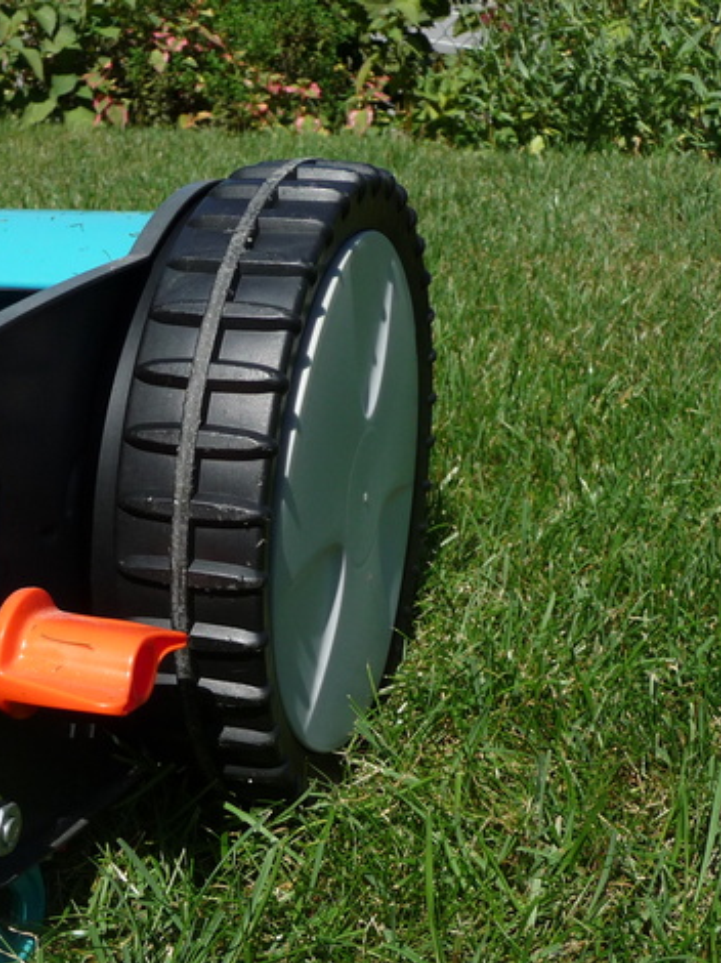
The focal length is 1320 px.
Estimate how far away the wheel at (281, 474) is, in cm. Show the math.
Edges: (317, 158), (230, 786)
True size ≈ 21.4 cm
Size in the image = √((317 − 230)² + (786 − 158)²) = 634 px
Depth = focal length × true size ÷ size in the image = 1320 × 21.4 ÷ 634 = 44.6 cm
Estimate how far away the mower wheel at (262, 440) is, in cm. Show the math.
Edges: (320, 159), (231, 786)
True size ≈ 21.4 cm
Size in the image = √((320 − 231)² + (786 − 159)²) = 633 px
Depth = focal length × true size ÷ size in the image = 1320 × 21.4 ÷ 633 = 44.6 cm
